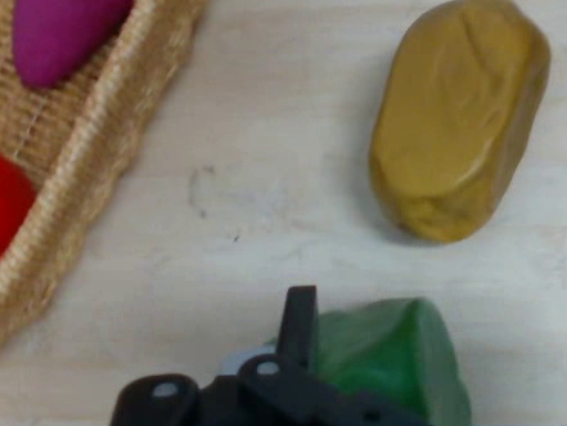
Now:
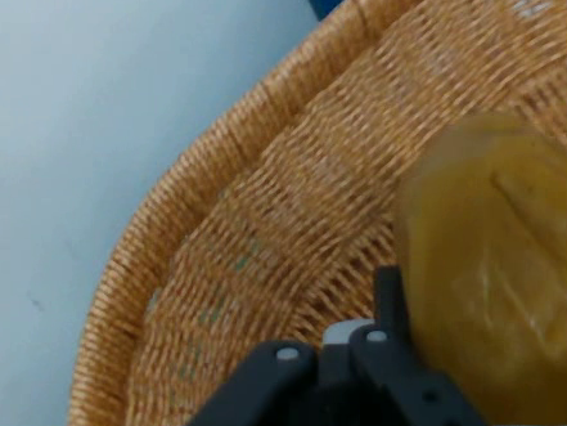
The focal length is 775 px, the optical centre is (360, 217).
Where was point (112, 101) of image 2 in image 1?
out of view
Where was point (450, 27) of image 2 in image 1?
out of view
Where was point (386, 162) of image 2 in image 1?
out of view
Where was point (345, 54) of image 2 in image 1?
out of view
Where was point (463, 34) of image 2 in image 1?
out of view
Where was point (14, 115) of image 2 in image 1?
out of view
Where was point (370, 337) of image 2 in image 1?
on the gripper
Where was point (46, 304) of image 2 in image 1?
out of view
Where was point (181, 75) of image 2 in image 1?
out of view
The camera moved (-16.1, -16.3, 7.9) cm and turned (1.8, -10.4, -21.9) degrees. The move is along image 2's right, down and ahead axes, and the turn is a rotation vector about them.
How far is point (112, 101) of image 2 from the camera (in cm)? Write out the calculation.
In image 1: out of view, so can't triangulate
Estimated depth ≈ 36.6 cm
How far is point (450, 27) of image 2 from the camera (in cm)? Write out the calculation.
In image 1: out of view, so can't triangulate
Estimated depth ≈ 32.7 cm
